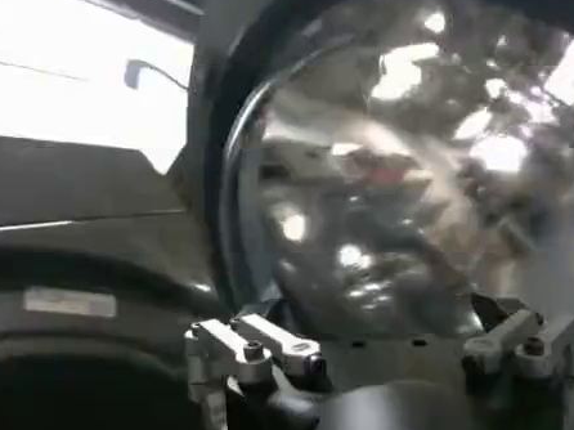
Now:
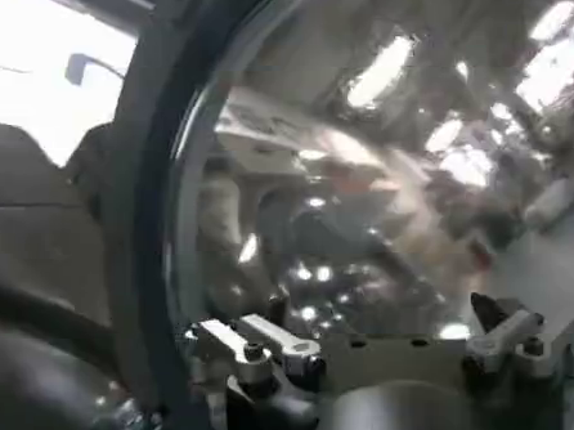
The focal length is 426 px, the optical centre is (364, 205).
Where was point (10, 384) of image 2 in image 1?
[174, 342]
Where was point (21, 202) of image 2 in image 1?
[152, 210]
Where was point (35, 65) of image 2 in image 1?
[98, 73]
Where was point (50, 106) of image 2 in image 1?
[114, 110]
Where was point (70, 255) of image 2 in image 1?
[190, 250]
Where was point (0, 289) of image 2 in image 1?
[155, 276]
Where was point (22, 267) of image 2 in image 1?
[164, 260]
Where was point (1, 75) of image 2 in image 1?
[73, 84]
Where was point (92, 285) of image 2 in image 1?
[209, 273]
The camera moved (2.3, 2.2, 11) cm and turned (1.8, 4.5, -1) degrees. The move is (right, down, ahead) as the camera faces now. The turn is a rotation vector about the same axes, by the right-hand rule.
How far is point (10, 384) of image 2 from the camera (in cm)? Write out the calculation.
Same point in image 1: (174, 342)
Lens distortion: small
Without the rotation = (174, 342) rotated by (-1.8, -4.5, 1) degrees = (127, 359)
Disparity in x = 127 - 10 = 117 px
Pixels from centre = 127 - 364 = -237 px
Depth = (focal length * move right - pixels from centre * move ahead) / disparity = (426 * 2.3 - (-237) * 11) / 117 = (979.8 - (-2607)) / 117 = 3586.8 / 117 = 30.7 cm
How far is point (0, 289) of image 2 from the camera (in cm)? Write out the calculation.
Same point in image 1: (155, 276)
Lens distortion: small
Without the rotation = (155, 276) rotated by (-1.8, -4.5, 1) degrees = (109, 289)
Disparity in x = 109 - 0 = 109 px
Pixels from centre = 109 - 364 = -255 px
Depth = (focal length * move right - pixels from centre * move ahead) / disparity = (426 * 2.3 - (-255) * 11) / 109 = (979.8 - (-2805)) / 109 = 3784.8 / 109 = 34.7 cm
